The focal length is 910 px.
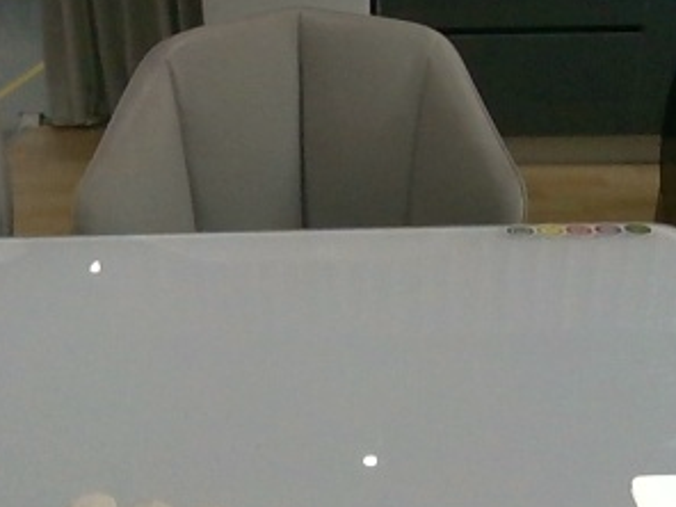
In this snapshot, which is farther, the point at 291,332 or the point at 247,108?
the point at 247,108

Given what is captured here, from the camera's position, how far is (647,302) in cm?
74.8

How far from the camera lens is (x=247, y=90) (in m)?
1.01

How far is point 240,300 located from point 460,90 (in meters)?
0.37

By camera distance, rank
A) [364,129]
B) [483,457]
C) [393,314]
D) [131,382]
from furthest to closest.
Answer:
[364,129]
[393,314]
[131,382]
[483,457]

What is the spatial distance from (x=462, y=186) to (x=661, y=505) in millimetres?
492

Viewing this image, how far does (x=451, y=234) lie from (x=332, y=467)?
37.9 centimetres

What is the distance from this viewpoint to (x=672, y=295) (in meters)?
0.76

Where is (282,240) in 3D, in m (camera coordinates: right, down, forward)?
(-0.053, -0.010, 0.872)

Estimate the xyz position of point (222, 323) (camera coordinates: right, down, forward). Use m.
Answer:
(-0.093, 0.057, 0.727)

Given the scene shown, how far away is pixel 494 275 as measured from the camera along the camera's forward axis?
0.80m

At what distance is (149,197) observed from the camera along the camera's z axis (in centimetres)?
96.3

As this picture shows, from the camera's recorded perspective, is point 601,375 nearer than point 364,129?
Yes

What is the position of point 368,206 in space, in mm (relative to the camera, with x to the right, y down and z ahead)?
(33, -49, 1014)

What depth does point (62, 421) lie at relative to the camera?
595mm

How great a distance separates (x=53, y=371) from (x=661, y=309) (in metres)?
0.48

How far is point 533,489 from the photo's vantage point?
524 mm

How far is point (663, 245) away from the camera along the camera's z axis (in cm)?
85.0

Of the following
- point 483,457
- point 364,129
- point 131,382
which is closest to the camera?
point 483,457

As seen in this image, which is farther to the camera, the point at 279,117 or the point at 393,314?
the point at 279,117

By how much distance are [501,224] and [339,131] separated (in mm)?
211

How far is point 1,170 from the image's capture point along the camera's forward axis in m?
1.00
